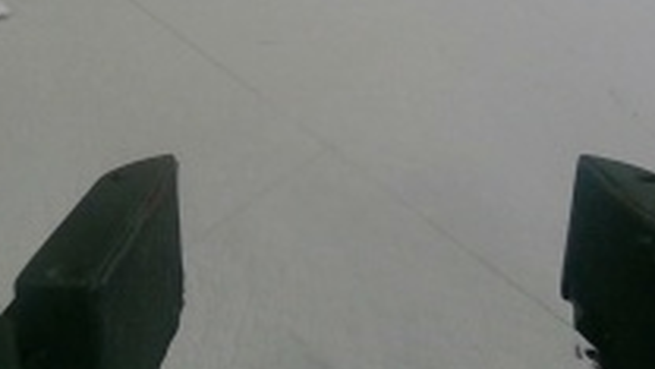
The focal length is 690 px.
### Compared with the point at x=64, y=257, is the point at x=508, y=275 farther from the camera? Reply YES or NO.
YES

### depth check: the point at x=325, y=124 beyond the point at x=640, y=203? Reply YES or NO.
YES

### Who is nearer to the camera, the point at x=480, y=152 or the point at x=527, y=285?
The point at x=527, y=285

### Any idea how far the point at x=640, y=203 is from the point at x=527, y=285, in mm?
About 89 mm

